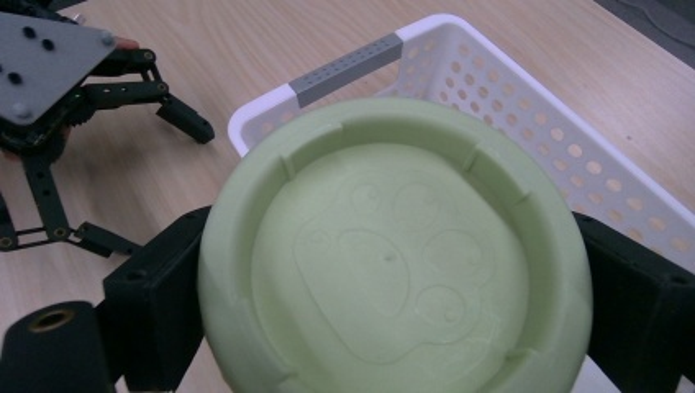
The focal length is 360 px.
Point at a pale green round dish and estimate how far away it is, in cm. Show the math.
Location: (394, 272)
Opposite edges: (202, 245), (582, 245)
Span in pixels = 582 - 202 = 380 px
Real span ≈ 7.7 cm
Depth = focal length * real span / span in pixels = 360 * 7.7 / 380 = 7.3 cm
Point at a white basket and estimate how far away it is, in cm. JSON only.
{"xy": [456, 72], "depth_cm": 25.9}
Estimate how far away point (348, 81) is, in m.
0.227
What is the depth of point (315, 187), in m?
0.083
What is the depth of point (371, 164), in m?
0.087
